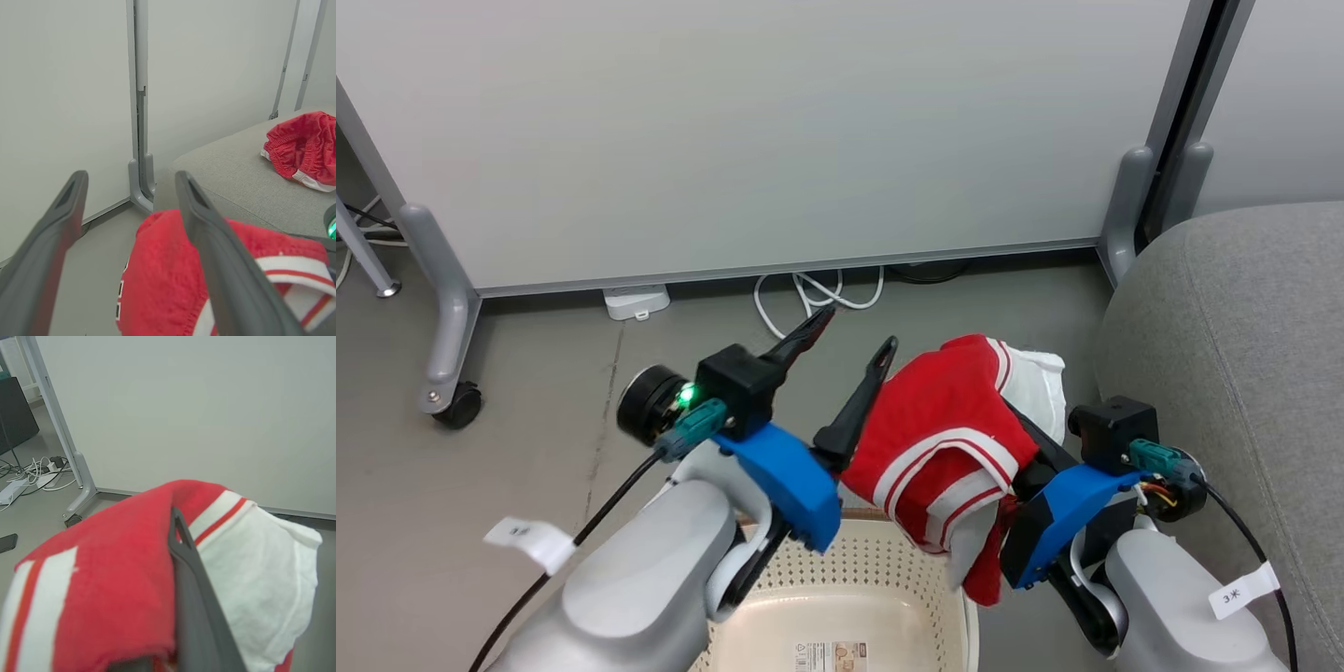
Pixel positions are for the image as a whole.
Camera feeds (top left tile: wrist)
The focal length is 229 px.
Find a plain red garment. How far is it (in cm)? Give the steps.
Location: (310, 149)
Endpoints: (293, 118), (320, 190)
Span in the image = sqrt((320 - 293)^2 + (190 - 118)^2) = 77 px
Actual span ≈ 15.7 cm
Distance = focal length * actual span / span in the image = 229 * 15.7 / 77 = 46.7 cm
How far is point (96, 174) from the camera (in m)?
0.772
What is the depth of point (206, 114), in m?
1.034
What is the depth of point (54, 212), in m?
0.080
